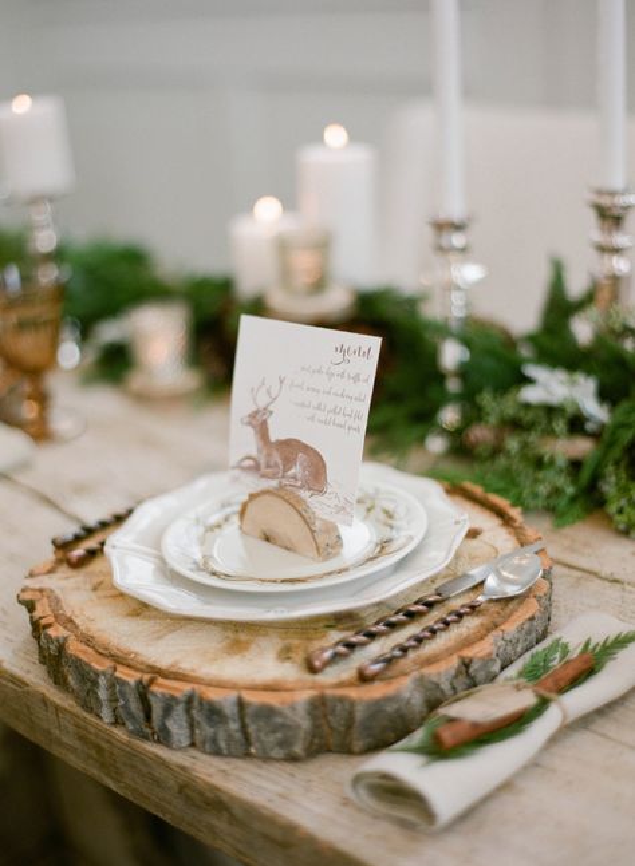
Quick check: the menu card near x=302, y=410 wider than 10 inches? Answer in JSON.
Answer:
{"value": false}
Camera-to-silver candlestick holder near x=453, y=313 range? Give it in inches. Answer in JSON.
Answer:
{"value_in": 61.4}
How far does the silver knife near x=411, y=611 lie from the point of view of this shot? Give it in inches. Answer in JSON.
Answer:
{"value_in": 45.0}
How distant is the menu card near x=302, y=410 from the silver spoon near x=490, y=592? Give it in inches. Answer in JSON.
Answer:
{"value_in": 7.6}
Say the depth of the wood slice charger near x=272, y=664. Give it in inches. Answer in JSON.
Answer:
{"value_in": 43.6}
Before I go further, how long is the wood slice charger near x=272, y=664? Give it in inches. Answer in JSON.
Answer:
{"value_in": 13.5}
